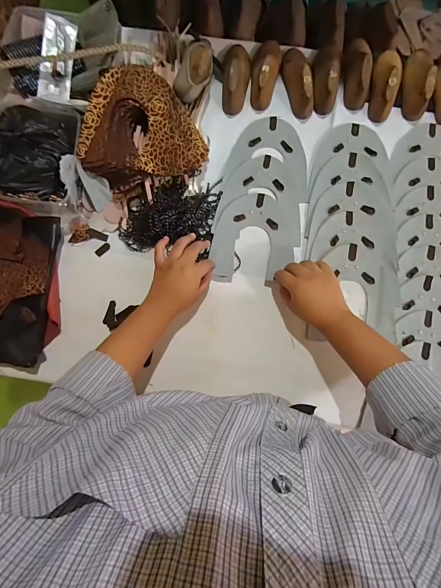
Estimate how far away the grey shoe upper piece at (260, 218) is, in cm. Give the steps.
Edges: (211, 241), (299, 241)
Physical size ≈ 15.3 cm
Apparent size = 299 - 211 = 88 px
Focal length ≈ 300 px
Distance = focal length · physical size / apparent size = 300 · 15.3 / 88 = 52.2 cm
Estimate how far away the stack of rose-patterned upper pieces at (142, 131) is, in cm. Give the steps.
Edges: (107, 70), (171, 179)
Physical size ≈ 20.5 cm
Apparent size = √((171 - 107)² + (179 - 70)²) = 126 px
Distance = focal length · physical size / apparent size = 300 · 20.5 / 126 = 48.8 cm
